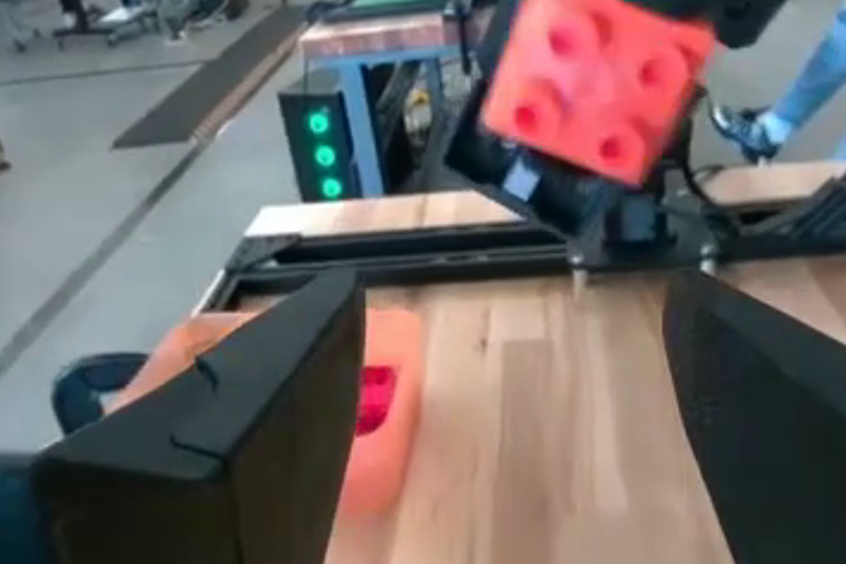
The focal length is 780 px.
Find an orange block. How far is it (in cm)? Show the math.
Position in the image: (591, 89)
Endpoints: (564, 158), (625, 2)
Size in pixels = √((625 - 564)² + (158 - 2)²) = 168 px
Real size ≈ 3.1 cm
Depth = focal length · real size / size in pixels = 780 · 3.1 / 168 = 14.4 cm
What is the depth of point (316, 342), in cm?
7.9
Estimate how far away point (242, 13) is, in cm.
650.2
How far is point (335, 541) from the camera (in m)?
0.454
